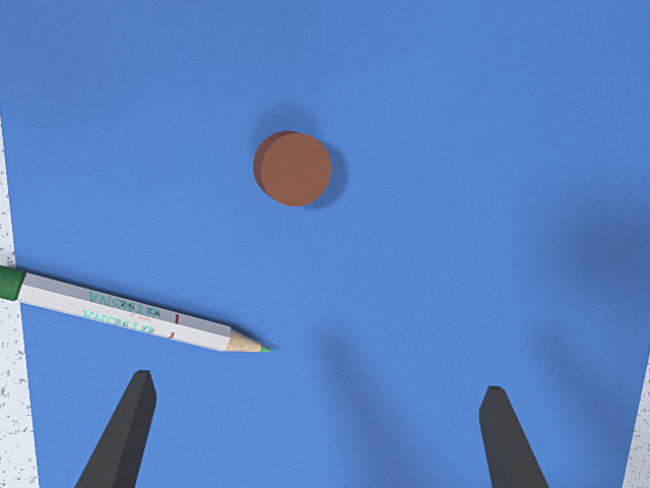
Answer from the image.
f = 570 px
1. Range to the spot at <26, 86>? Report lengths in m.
0.161
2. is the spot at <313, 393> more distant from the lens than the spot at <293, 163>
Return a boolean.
True
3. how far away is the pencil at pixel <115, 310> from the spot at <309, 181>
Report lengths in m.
0.075
